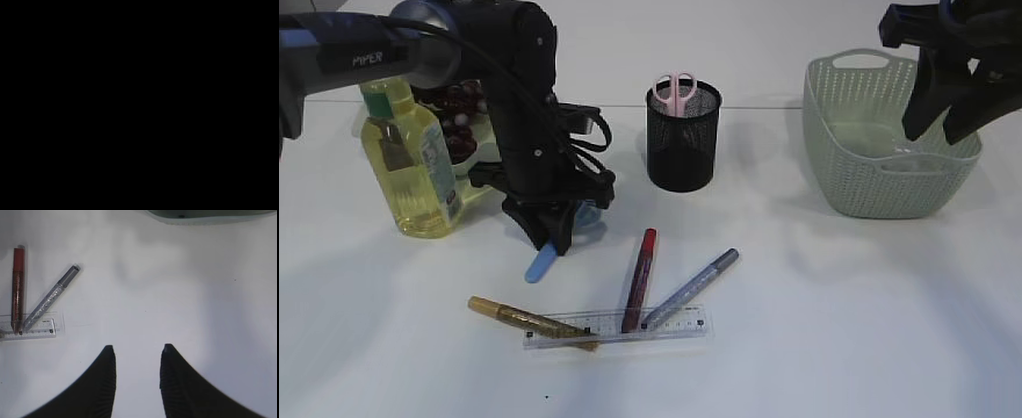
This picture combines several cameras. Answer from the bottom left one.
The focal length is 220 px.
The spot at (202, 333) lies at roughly 30.3 cm from the camera.
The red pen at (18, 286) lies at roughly 32.6 cm from the camera.
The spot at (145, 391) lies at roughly 33.5 cm from the camera.
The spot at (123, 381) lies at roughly 33.8 cm from the camera.
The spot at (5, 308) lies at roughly 34.8 cm from the camera.
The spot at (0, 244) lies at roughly 32.7 cm from the camera.
